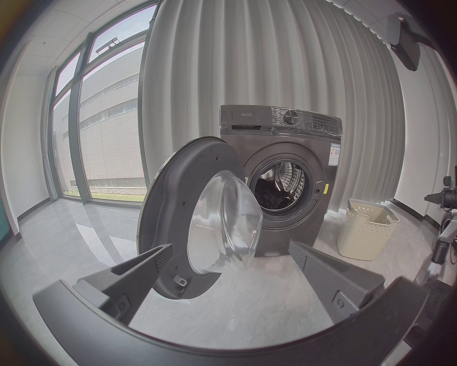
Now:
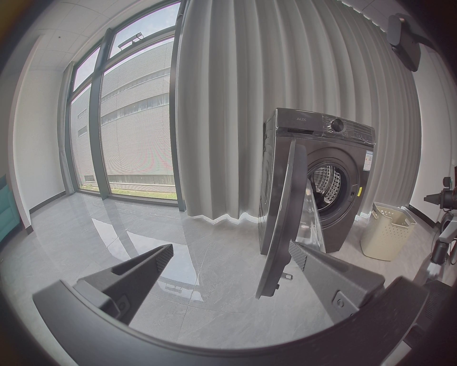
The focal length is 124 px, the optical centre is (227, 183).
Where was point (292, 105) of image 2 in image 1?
[255, 102]
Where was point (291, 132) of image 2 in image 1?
[236, 129]
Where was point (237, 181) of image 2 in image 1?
hidden
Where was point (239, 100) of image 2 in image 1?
[200, 101]
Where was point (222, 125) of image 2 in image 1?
[185, 126]
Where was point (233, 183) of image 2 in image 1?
hidden
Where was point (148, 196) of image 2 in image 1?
[126, 199]
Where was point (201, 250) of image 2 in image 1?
hidden
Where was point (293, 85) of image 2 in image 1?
[258, 82]
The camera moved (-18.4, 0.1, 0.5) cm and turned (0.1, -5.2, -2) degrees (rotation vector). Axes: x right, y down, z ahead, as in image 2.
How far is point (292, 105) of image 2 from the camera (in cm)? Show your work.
Same point in image 1: (255, 102)
Lens distortion: too large to triangulate
Depth by eye ~ 77.6 cm
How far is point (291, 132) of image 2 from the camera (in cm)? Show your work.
Same point in image 1: (236, 129)
Lens distortion: too large to triangulate
Depth by eye ~ 46.7 cm
